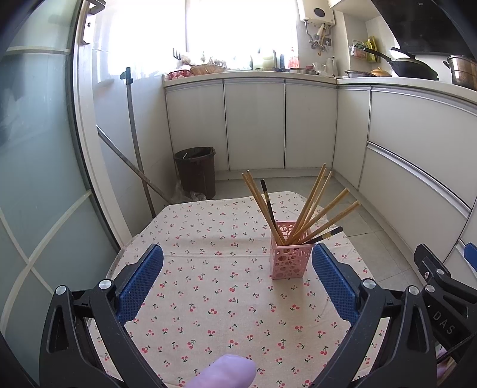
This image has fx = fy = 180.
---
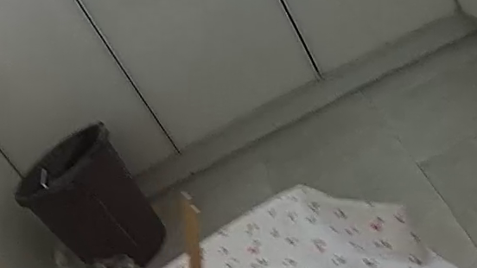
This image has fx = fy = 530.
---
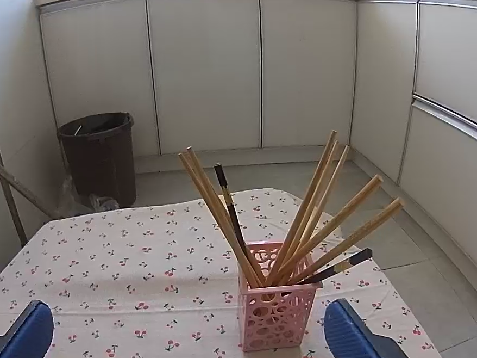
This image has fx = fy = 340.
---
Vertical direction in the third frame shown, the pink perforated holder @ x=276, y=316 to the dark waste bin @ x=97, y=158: up.
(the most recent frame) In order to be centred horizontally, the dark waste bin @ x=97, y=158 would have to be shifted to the right.
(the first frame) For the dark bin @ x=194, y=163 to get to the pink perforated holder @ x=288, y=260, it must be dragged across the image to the right.
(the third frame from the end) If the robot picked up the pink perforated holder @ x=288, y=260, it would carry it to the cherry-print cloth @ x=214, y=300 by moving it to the left in the frame.
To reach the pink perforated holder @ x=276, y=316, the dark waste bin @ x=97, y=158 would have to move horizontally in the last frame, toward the right.
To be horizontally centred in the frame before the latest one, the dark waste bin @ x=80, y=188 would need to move right.
